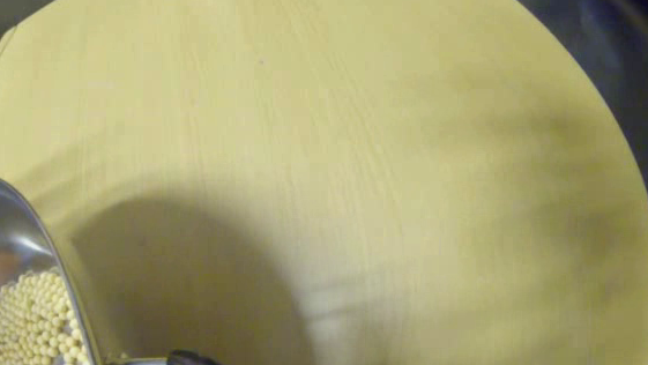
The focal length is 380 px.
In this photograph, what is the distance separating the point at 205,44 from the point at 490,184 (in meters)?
0.247

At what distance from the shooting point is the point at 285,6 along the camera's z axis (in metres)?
0.296

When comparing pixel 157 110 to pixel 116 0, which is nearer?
pixel 157 110

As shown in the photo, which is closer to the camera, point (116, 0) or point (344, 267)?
point (344, 267)

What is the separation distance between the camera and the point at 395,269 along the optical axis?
198 mm

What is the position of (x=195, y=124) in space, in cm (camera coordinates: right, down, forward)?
(-8.9, -5.1, 25.7)

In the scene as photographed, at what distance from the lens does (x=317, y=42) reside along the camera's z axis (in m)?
0.272

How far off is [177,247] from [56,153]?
0.593 ft

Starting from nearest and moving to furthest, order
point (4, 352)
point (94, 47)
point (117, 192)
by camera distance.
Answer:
point (4, 352)
point (117, 192)
point (94, 47)

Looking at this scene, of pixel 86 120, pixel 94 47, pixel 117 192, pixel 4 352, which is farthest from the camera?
pixel 94 47

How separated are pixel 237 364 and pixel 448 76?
255 millimetres

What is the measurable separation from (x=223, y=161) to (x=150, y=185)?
5.8 cm

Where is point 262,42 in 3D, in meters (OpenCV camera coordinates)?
(-0.037, -0.130, 0.281)

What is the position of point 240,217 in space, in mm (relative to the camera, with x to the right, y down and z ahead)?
(-51, 24, 221)

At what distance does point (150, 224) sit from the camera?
9.00 inches

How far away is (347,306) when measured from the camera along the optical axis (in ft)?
0.630

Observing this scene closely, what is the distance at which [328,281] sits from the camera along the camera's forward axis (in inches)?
7.83

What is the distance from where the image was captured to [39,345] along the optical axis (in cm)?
14.4

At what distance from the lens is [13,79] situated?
0.356 metres

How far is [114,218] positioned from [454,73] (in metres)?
0.276

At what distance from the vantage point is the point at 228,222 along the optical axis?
0.726ft

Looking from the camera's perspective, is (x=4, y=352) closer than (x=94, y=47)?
Yes

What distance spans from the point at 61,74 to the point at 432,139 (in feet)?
1.229
